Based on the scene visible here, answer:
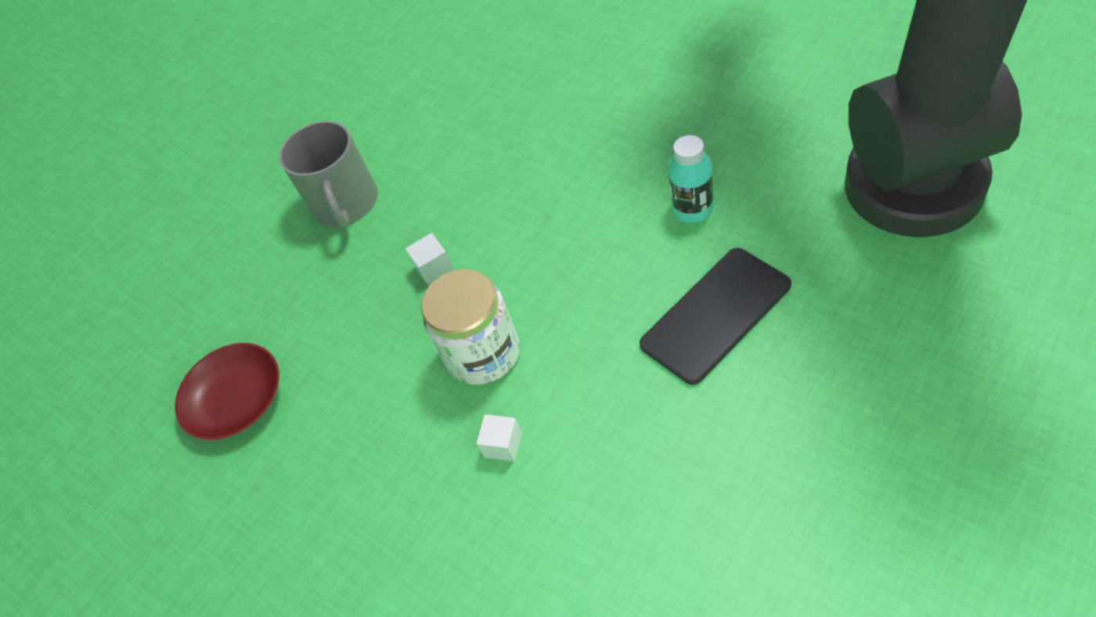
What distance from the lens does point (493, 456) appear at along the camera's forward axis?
0.82 metres

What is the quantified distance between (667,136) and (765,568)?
520mm

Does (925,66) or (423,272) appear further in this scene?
(423,272)

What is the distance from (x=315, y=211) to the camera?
101.9 centimetres

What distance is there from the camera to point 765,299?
0.86m

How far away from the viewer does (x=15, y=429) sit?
3.117 feet

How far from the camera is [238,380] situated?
3.038 feet

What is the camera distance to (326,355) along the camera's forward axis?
3.045 ft

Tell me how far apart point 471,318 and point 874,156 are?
1.401 ft

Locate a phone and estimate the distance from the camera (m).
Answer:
[715, 315], 0.857 m

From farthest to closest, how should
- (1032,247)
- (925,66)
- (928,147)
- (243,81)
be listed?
(243,81), (1032,247), (928,147), (925,66)

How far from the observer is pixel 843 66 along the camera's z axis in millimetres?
1029

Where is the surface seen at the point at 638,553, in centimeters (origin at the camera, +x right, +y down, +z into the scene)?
(7.9, 21.4, 74.6)

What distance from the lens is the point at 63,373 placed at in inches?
38.69

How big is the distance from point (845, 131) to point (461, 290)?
1.591ft

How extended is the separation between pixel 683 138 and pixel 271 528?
56.5cm

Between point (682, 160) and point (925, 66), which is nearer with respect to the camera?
point (925, 66)

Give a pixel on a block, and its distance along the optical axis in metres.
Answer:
(430, 258), 0.934 metres

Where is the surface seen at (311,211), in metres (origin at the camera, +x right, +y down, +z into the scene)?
(-0.286, -0.117, 1.031)
